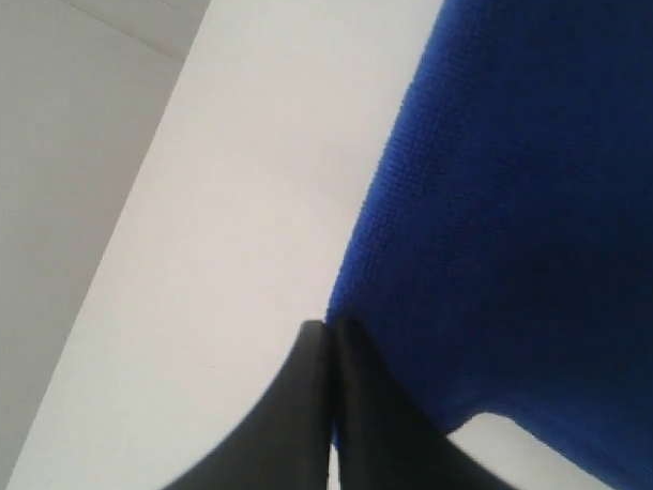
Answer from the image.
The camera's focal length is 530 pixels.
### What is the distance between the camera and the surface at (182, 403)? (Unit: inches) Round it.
roughly 12 in

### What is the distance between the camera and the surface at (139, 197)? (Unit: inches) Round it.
roughly 16 in

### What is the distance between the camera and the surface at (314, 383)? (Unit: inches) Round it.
roughly 4 in

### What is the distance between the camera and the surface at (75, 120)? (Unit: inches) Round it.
roughly 17 in

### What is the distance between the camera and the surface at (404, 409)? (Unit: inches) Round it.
roughly 3 in

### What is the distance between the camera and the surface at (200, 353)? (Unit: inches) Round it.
roughly 12 in

